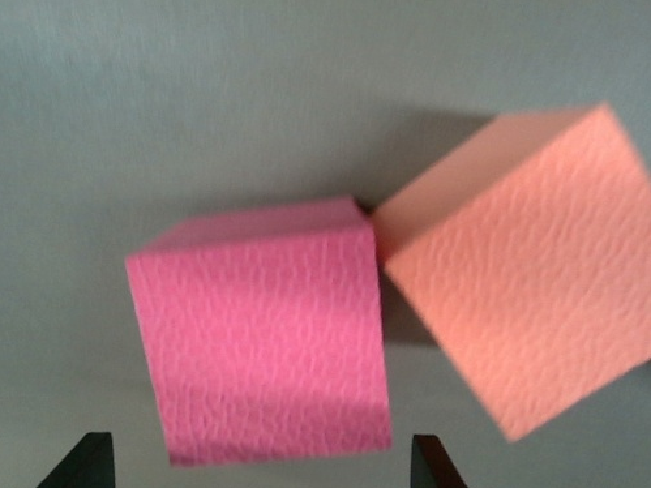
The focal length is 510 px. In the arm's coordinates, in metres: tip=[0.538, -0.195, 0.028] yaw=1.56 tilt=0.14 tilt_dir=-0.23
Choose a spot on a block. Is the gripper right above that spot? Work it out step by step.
Block: pixel (538, 249)
Where the gripper would land: (270, 408)
Offset right in the picture ≈ 0.069 m
Offset up in the picture ≈ 0.075 m
Picture right, in the arm's axes = (cos(yaw), sin(yaw)) = (cos(1.56), sin(1.56)) = (0.011, 1.000)
Picture up, in the arm's axes = (-sin(yaw), cos(yaw)) = (-1.000, 0.011)
Move = offset right × picture right + offset up × picture up = 0.069 × (0.011, 1.000) + 0.075 × (-1.000, 0.011) = (-0.074, 0.070) m
Goal = tip + move = (0.538, -0.195) + (-0.074, 0.070) = (0.464, -0.125) m
Length of the move = √((-0.074)² + 0.070²) = 0.102 m
Lined up (within 0.02 m)? 0.102 ≥ 0.02, so no
